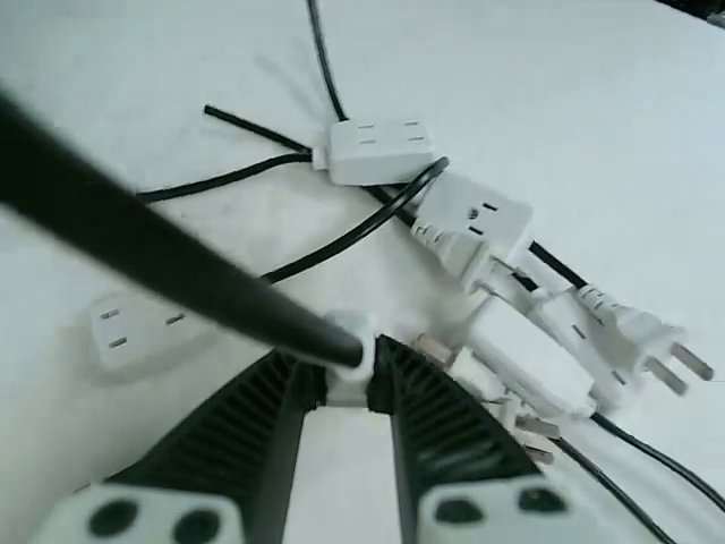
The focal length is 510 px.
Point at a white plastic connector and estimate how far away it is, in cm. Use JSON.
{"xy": [374, 152], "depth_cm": 23.2}
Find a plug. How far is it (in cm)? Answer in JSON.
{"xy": [646, 342], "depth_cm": 19.0}
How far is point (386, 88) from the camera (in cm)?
29.3
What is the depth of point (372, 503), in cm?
18.7
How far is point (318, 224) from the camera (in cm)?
24.3
